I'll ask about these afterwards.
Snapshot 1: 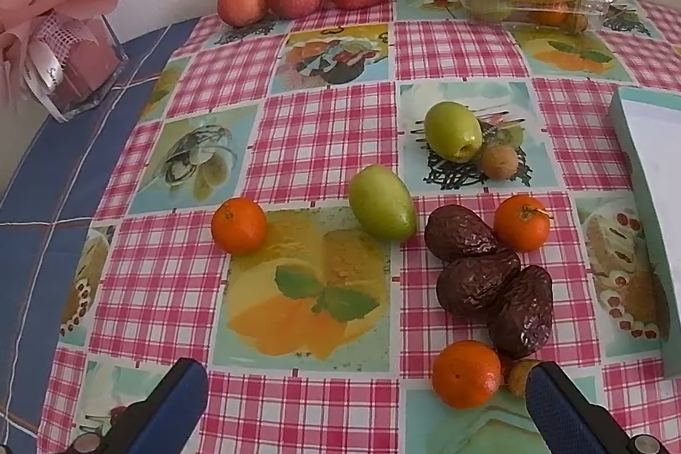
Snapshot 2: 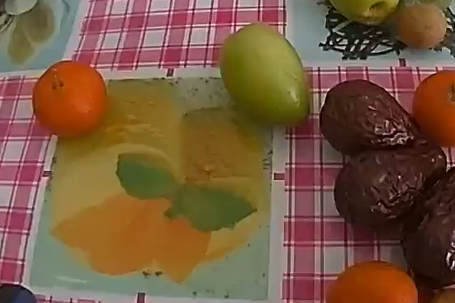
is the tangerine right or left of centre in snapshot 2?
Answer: right
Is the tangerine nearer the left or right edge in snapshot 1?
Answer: right
